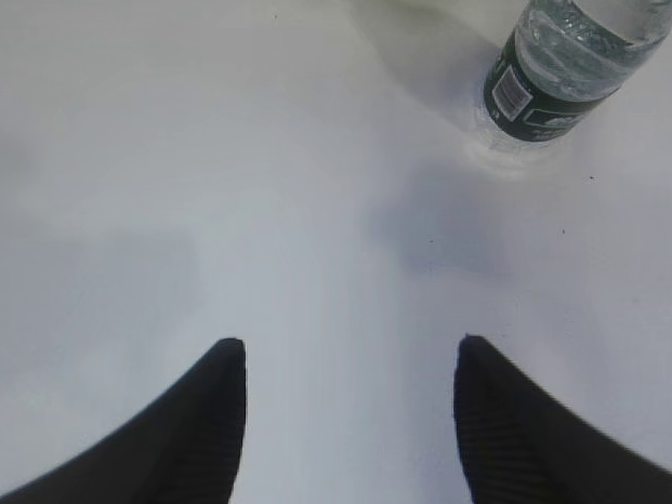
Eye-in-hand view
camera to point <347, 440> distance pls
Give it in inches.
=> About 12.1 in
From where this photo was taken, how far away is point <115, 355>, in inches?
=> About 12.3 in
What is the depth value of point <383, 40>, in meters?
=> About 0.351 m
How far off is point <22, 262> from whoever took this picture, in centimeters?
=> About 32.0 cm
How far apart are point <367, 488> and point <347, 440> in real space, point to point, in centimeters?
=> About 2.7 cm
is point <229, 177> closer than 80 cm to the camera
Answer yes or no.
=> Yes
